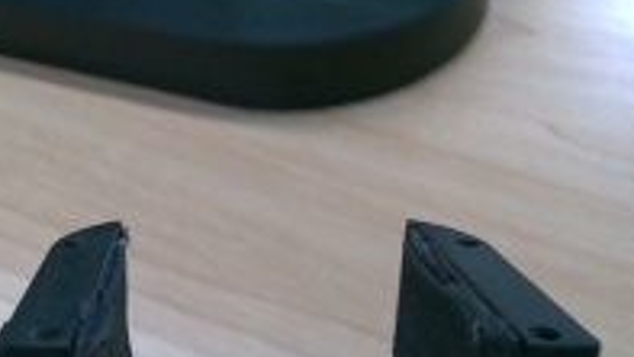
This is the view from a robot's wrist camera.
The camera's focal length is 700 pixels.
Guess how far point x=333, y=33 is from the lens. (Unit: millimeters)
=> 283 mm
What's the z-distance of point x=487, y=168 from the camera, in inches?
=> 9.2 in
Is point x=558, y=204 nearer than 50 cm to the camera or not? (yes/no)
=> yes
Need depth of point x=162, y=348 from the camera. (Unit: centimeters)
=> 18.8 cm
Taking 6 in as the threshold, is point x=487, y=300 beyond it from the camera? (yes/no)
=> no
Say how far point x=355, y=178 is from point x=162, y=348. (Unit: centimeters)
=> 8.4 cm
